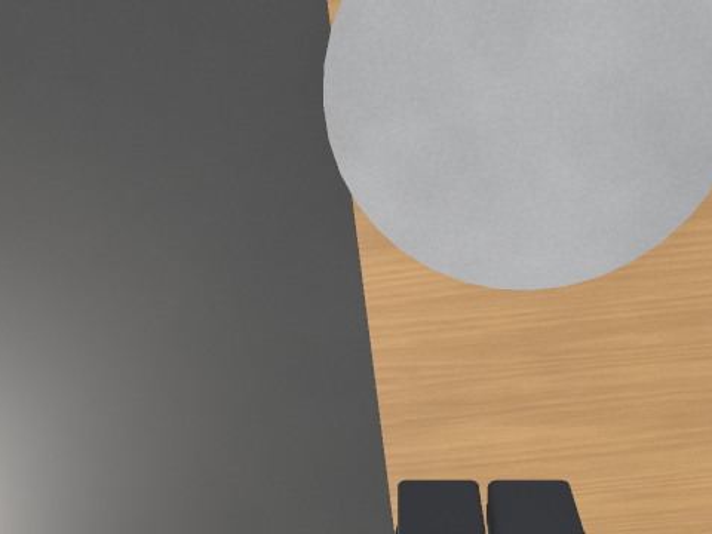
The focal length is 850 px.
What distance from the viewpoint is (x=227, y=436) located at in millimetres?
208

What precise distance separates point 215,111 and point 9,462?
4.10 inches

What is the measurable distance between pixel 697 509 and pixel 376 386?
8.8 cm

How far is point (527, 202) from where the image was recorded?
18.0 cm

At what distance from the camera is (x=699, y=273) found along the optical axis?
18.9 centimetres

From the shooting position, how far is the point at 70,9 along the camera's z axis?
17.2 cm

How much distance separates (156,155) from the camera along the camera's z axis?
0.183m

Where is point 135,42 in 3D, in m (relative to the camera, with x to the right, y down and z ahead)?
(-0.045, -0.046, 0.174)

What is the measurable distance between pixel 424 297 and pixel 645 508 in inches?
3.18

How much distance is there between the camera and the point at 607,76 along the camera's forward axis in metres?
0.170

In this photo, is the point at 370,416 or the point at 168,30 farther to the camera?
the point at 370,416

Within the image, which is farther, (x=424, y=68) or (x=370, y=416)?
(x=370, y=416)

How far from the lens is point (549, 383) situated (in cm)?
20.0

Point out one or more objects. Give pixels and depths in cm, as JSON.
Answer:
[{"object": "coaster", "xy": [534, 126], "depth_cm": 17.4}]

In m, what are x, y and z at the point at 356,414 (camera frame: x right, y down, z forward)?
(0.000, 0.036, 0.205)

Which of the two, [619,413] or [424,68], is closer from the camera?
[424,68]

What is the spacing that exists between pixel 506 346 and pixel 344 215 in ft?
0.160

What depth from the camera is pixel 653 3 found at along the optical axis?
164mm
